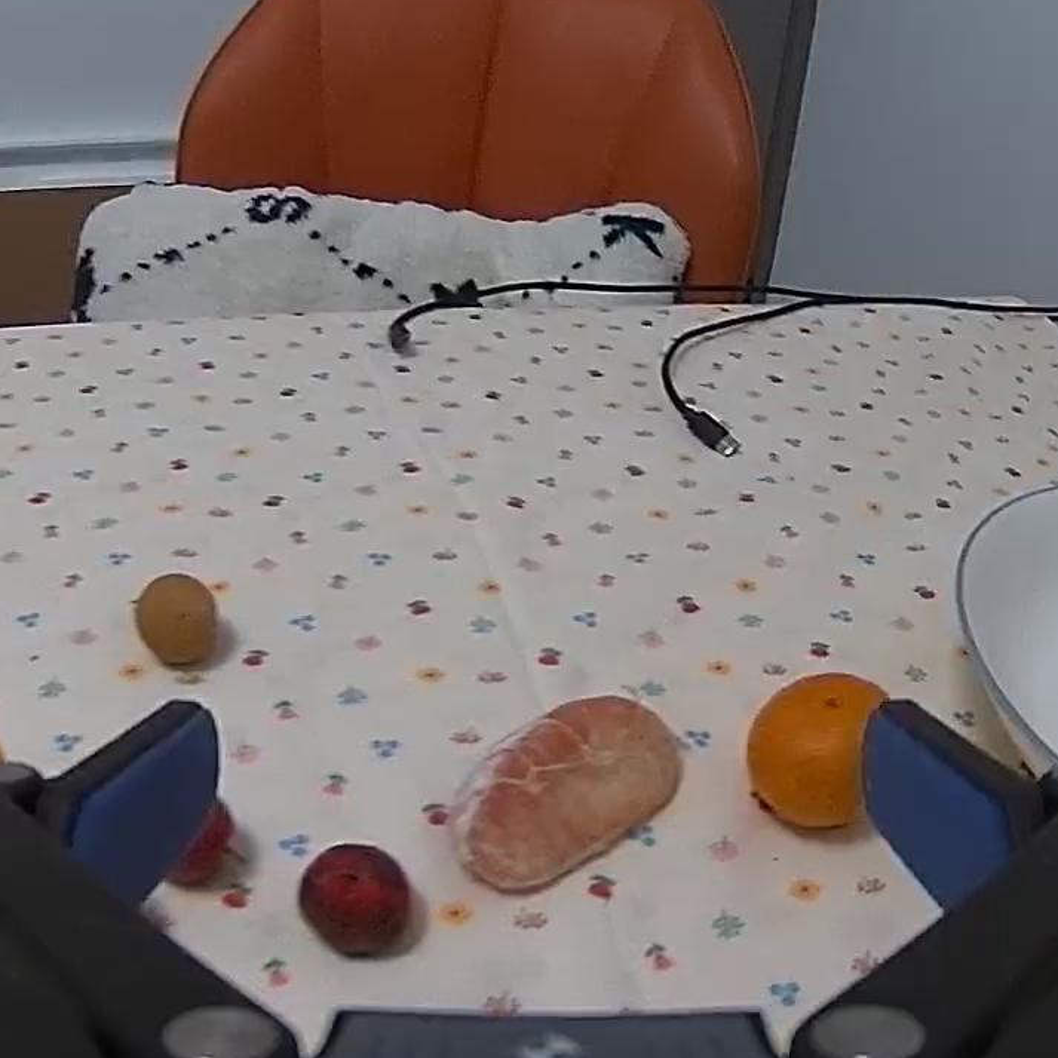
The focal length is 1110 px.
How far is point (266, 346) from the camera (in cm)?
50.6
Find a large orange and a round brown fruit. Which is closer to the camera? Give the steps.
Large orange: at (809, 730), depth ≈ 26.9 cm
Round brown fruit: at (355, 891), depth ≈ 22.7 cm
Comparison: 22.7 < 26.9
Closer: round brown fruit
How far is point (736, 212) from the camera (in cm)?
83.2
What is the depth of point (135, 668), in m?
0.307
